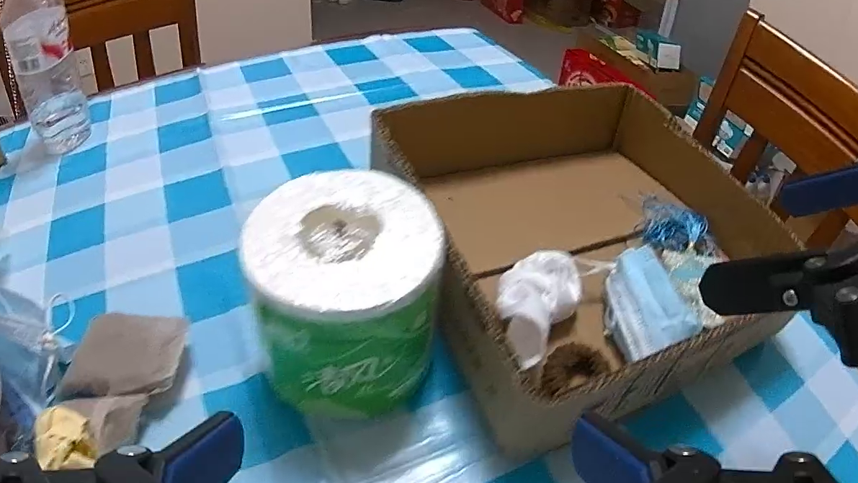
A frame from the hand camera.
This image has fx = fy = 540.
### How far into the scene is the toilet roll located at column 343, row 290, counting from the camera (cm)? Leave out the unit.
22.9

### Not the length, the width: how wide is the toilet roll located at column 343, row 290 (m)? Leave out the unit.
0.085

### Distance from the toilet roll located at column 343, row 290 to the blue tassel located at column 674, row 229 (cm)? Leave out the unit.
28.1

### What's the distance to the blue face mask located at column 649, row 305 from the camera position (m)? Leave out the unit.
0.306

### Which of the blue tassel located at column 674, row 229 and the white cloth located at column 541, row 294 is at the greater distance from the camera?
blue tassel

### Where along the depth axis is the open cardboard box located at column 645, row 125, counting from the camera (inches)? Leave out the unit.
17.1

